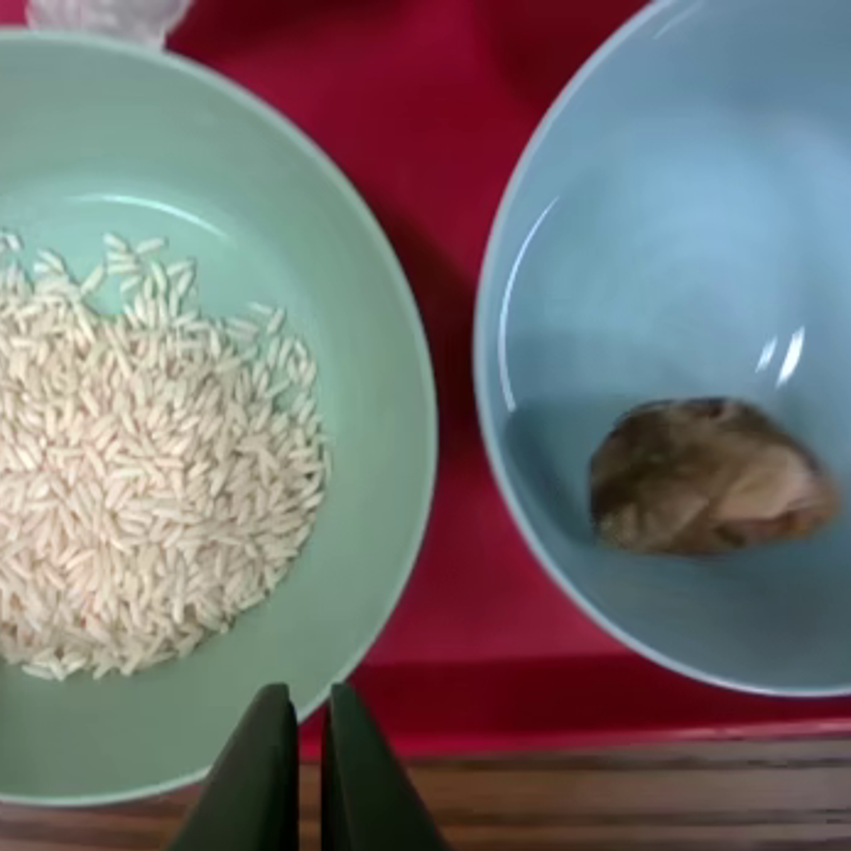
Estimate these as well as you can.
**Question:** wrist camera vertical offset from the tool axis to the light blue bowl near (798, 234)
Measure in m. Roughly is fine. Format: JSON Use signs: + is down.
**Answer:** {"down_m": -0.04}

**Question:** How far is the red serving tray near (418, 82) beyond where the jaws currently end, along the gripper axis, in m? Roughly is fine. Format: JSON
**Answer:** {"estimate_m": 0.11}

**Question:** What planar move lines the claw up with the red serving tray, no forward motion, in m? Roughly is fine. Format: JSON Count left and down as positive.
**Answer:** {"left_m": -0.02, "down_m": -0.07}

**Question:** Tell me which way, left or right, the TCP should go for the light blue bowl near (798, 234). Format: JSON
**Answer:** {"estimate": "right"}

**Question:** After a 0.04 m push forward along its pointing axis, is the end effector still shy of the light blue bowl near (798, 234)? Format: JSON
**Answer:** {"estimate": true}

